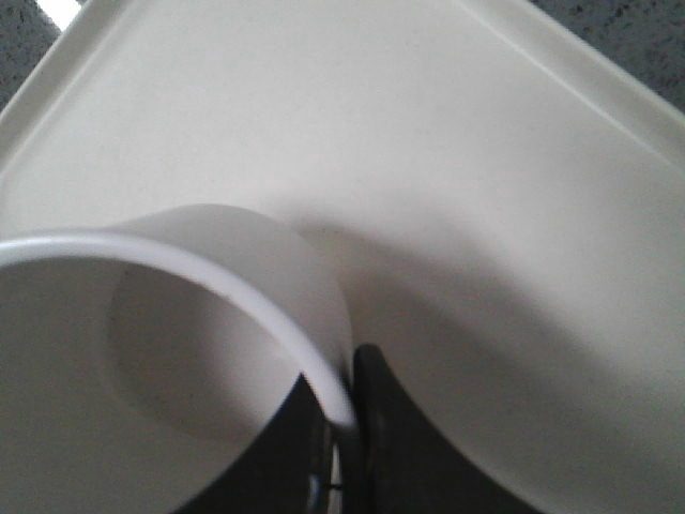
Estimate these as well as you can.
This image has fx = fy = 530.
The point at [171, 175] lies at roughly 21.6 centimeters from the camera.
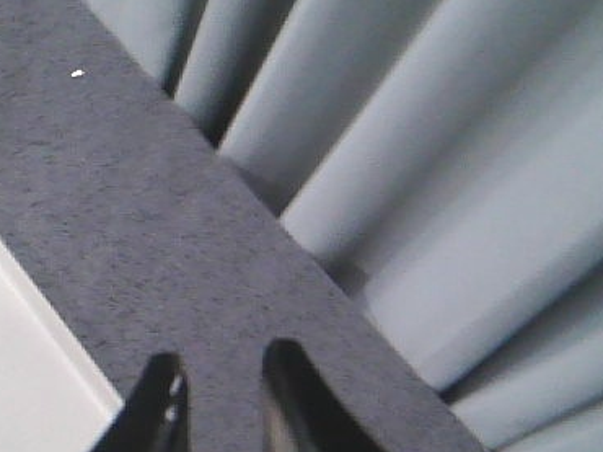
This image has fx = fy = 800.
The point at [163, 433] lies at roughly 8.8 centimeters from the camera.
